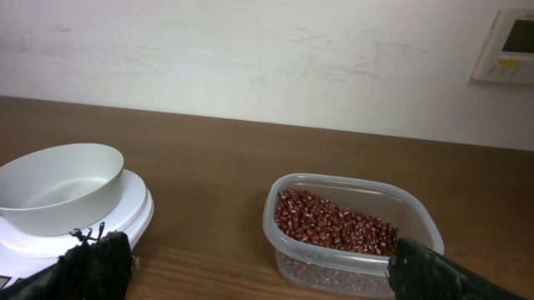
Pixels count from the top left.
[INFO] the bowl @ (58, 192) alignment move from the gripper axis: 24 centimeters left; 11 centimeters down
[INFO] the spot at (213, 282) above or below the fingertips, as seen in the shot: below
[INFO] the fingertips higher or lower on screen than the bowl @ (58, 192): lower
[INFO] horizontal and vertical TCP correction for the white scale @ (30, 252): 22 centimeters left; 12 centimeters down
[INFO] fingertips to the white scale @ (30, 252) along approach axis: 11 centimeters
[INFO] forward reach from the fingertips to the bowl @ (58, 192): 19 centimeters
